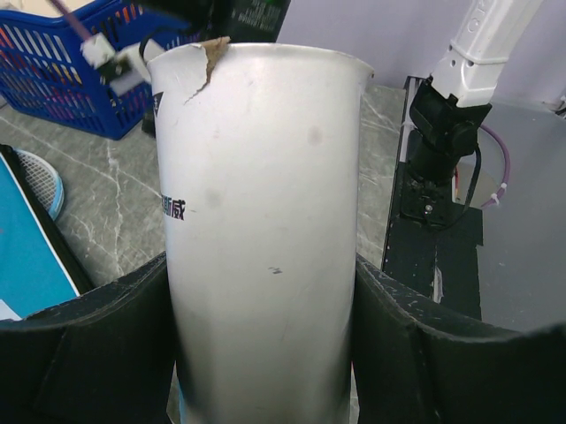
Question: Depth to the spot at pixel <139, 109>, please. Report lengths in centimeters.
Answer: Approximately 59.9 cm.

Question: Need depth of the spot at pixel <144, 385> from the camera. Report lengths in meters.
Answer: I'd estimate 0.097 m.

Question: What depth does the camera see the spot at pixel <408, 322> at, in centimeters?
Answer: About 7.5 cm from the camera.

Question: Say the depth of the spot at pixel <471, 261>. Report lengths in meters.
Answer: It's 0.438 m away.

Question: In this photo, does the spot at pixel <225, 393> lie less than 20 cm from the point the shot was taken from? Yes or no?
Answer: yes

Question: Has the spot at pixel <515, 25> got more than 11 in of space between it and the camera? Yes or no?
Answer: yes

